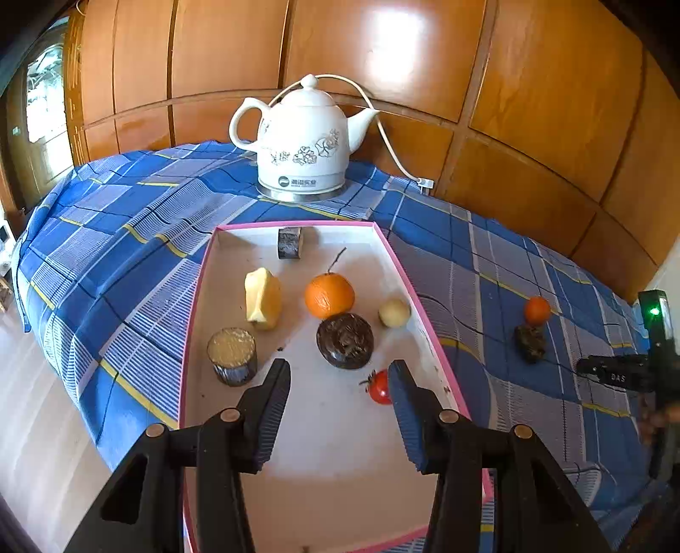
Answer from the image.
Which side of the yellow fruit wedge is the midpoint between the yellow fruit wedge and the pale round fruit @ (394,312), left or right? right
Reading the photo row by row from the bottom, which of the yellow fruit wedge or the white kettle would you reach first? the yellow fruit wedge
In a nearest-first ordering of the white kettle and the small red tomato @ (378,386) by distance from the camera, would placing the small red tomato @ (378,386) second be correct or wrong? wrong
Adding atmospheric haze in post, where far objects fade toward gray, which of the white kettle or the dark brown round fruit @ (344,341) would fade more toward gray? the white kettle
